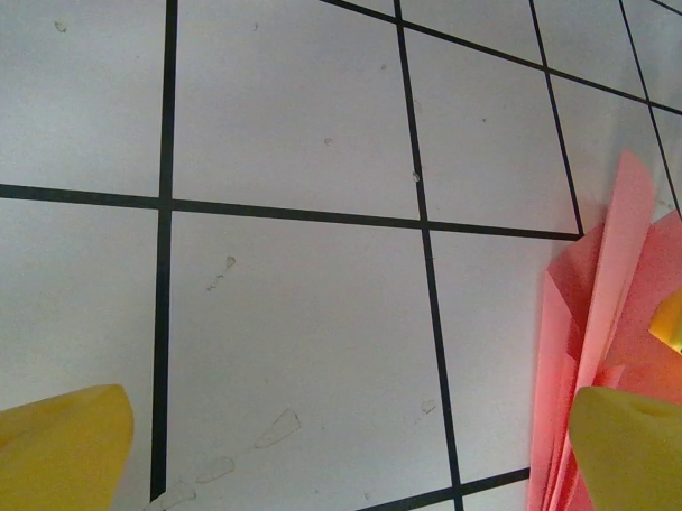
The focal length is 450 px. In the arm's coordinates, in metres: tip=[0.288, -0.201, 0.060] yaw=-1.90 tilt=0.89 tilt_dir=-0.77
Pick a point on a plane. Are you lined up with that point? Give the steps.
Plane: at (609, 310)
Spot straight below the gripper: (271, 403)
Error right in the picture ~ 0.171 m
Error up in the picture ~ 0.043 m
Picture right, in the arm's axes = (cos(yaw), sin(yaw)) = (cos(-1.90), sin(-1.90)) = (-0.323, -0.946)
Picture up, in the arm's axes = (-sin(yaw), cos(yaw)) = (0.946, -0.323)
Move = error right * picture right + error up * picture up = 0.171 * (-0.323, -0.946) + 0.043 * (0.946, -0.323) = (-0.015, -0.176) m
Goal = tip + move = (0.288, -0.201) + (-0.015, -0.176) = (0.273, -0.377) m
Distance to move = sqrt((-0.015)**2 + (-0.176)**2) = 0.177 m
Lined up (within 0.02 m)? 0.177 >= 0.02, so no
